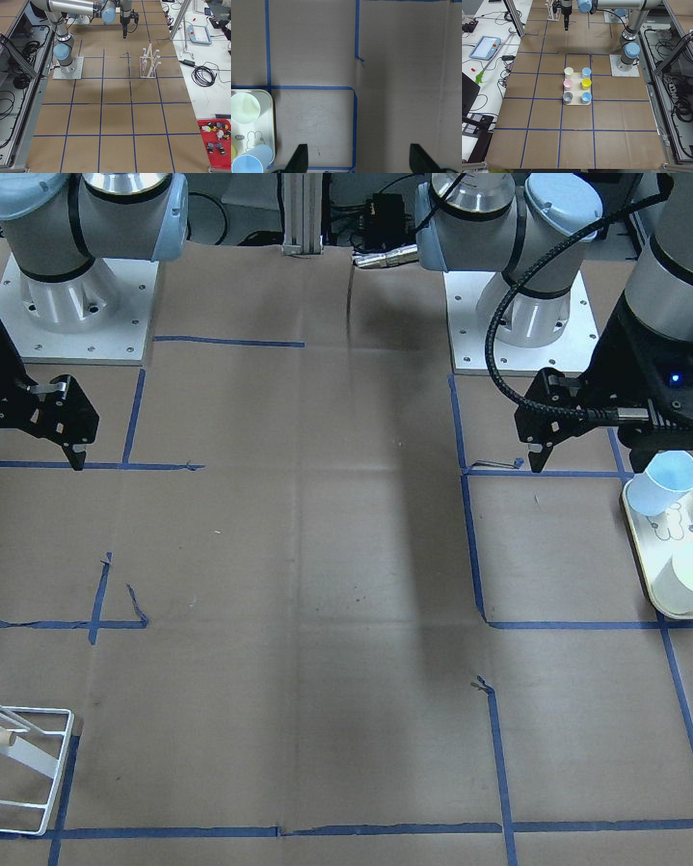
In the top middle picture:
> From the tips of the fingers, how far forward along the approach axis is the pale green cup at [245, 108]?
Something like 30 cm.
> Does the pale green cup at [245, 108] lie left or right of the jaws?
That's left.
